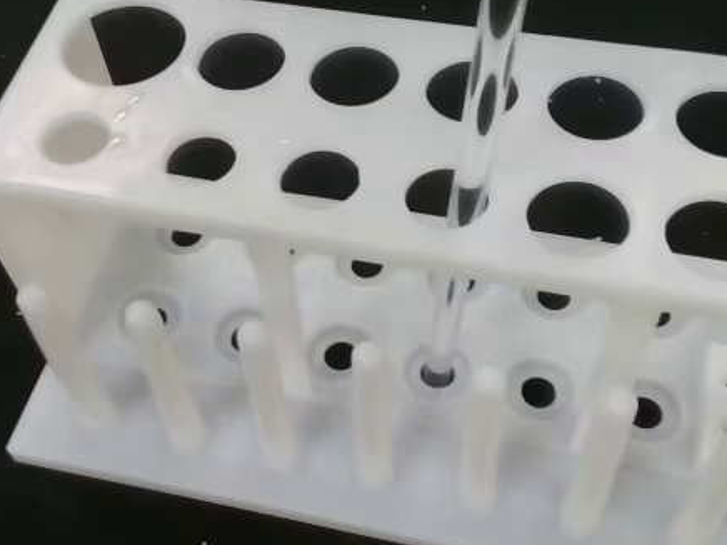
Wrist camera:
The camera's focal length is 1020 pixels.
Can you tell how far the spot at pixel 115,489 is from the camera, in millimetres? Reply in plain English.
I'd estimate 280 millimetres.
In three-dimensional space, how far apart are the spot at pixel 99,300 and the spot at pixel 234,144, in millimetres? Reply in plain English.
It's about 97 millimetres.
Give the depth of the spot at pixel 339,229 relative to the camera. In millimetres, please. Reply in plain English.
Roughly 216 millimetres.
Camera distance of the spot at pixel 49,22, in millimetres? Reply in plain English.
The spot at pixel 49,22 sits about 256 millimetres away.
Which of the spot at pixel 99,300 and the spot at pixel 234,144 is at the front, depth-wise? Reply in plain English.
The spot at pixel 234,144 is nearer.
